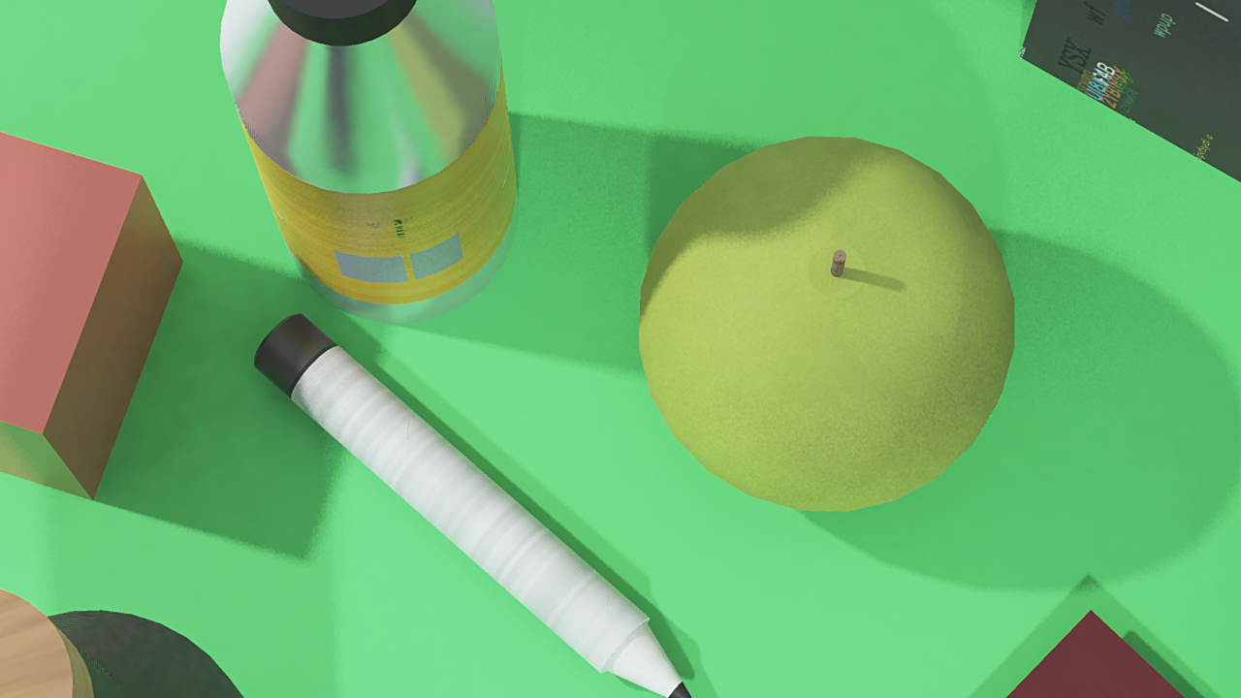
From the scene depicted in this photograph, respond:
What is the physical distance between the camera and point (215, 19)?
69.2cm

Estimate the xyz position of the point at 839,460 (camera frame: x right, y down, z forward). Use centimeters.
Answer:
(4.4, 2.3, 60.4)

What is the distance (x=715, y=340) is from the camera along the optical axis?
23.67 inches

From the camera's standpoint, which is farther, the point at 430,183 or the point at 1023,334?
the point at 1023,334

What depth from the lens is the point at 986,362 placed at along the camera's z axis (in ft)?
1.997

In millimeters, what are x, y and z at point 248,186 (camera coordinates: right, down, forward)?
(-85, -37, 680)

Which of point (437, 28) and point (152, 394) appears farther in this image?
point (152, 394)

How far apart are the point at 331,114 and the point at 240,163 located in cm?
12.5

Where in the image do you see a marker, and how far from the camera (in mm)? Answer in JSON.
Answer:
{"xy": [465, 505], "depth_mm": 642}

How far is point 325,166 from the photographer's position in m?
0.572

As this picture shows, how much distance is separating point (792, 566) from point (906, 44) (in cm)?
12.7

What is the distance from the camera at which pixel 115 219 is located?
616 millimetres

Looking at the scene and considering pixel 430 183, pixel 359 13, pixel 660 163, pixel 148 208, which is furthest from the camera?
pixel 660 163

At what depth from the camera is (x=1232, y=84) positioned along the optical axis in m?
0.637

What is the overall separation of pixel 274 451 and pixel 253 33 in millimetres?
130

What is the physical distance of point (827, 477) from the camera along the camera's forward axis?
60.7 centimetres

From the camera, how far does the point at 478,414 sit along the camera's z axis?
66.5 cm

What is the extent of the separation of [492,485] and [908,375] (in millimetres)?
102
